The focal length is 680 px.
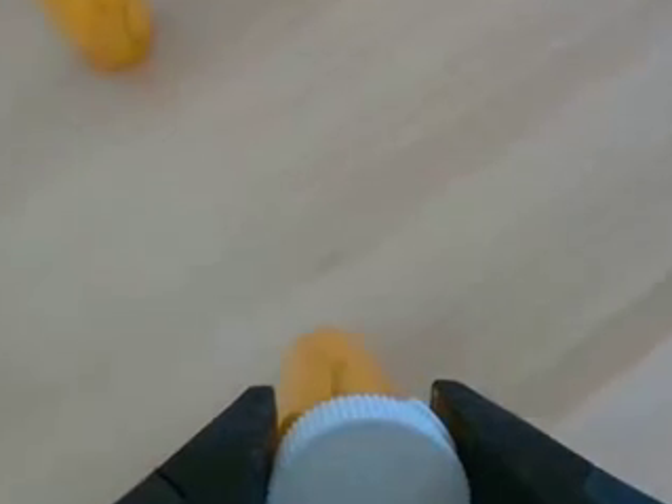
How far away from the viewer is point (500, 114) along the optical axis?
18.3 cm

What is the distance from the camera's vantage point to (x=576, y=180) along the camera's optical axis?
0.182 meters

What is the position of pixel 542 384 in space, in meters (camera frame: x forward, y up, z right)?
(0.220, -0.043, 0.065)

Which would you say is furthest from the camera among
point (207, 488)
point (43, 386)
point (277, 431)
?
point (43, 386)

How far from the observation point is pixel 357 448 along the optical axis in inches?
3.09

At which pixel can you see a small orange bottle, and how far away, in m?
(354, 469), 0.079 m

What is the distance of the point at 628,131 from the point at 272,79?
3.68 inches

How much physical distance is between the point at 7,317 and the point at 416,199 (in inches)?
4.31

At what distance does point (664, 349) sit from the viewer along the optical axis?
0.224m

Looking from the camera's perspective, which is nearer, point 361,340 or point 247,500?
point 247,500

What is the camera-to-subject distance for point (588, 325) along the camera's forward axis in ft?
0.584

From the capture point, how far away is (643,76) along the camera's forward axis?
0.612 feet

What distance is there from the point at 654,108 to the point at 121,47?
5.41 inches

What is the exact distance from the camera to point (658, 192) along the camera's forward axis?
7.21 inches

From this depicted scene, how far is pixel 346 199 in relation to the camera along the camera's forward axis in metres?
0.178

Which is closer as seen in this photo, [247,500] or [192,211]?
[247,500]

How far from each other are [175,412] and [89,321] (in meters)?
0.032

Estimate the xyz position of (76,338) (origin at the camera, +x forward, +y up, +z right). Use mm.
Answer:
(169, -22, -66)
